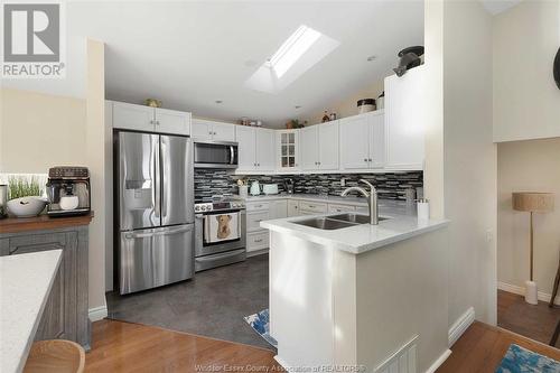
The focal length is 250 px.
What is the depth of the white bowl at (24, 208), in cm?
184.0
